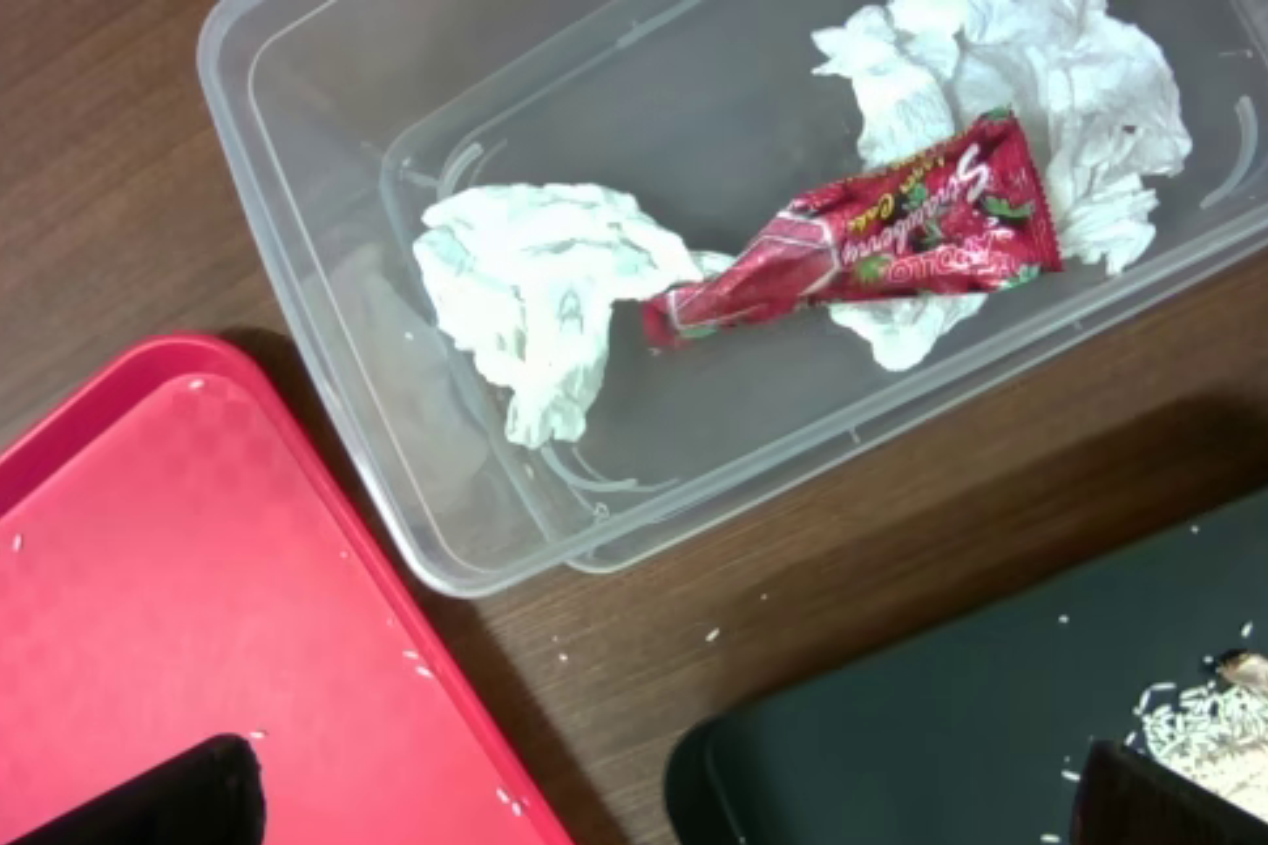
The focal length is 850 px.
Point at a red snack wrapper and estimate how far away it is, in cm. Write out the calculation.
Pixel: (926, 226)
Endpoints: (646, 318), (1038, 188)
Span in the image = √((1038 − 646)² + (318 − 188)²) = 413 px
Actual span ≈ 13.2 cm
Distance = focal length × actual span ÷ span in the image = 850 × 13.2 ÷ 413 = 27.2 cm
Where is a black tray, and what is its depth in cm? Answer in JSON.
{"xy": [869, 796], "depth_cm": 29.9}
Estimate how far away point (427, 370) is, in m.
0.299
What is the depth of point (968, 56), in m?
0.285
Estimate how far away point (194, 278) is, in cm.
34.9
